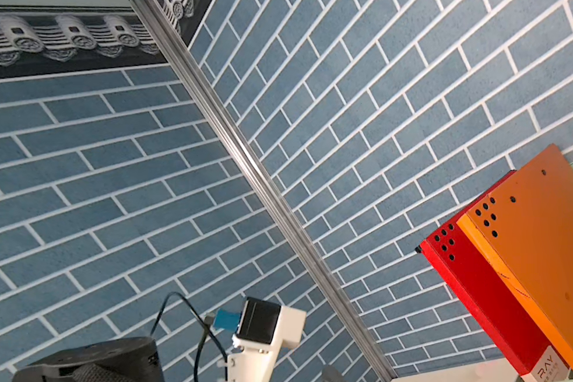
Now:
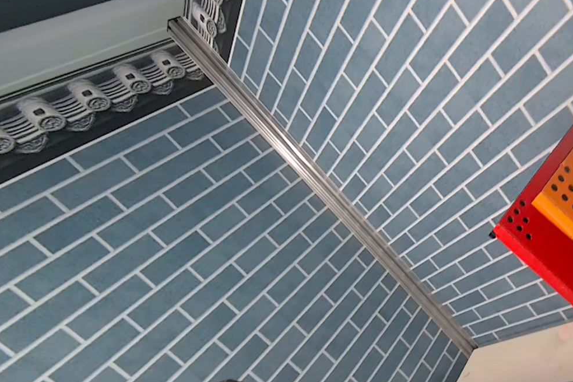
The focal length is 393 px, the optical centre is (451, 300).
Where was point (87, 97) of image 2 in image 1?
[15, 33]
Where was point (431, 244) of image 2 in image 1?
[365, 265]
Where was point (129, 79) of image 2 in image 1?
[71, 30]
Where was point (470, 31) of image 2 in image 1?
[428, 72]
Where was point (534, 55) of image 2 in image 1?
[481, 105]
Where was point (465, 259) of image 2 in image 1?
[396, 285]
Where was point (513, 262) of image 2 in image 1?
[441, 292]
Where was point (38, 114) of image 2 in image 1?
out of view
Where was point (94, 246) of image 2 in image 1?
out of view
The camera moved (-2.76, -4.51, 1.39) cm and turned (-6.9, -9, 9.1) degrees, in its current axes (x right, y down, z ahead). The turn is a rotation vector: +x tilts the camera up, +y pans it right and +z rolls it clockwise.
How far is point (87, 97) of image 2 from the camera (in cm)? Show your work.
In image 1: (15, 33)
Lens distortion: small, but non-square pixels can throw off triangulation
Depth by eye: about 71.8 cm
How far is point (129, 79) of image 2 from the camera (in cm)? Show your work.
In image 1: (71, 30)
Lens distortion: small, but non-square pixels can throw off triangulation
Depth by eye: about 76.2 cm
